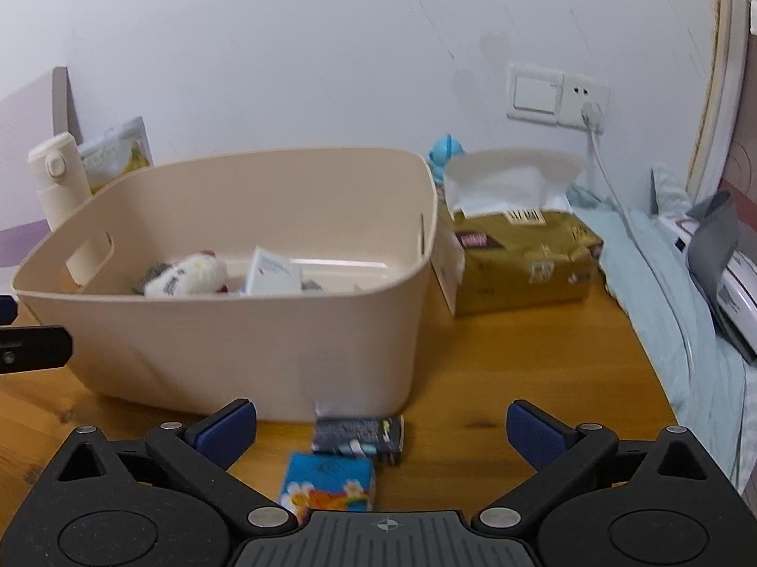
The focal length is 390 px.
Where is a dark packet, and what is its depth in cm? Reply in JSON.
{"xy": [359, 434], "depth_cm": 21.2}
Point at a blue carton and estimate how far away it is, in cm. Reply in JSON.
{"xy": [330, 484], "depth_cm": 19.0}
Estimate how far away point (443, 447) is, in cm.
23.0
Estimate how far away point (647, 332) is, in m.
0.31
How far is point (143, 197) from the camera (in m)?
0.32
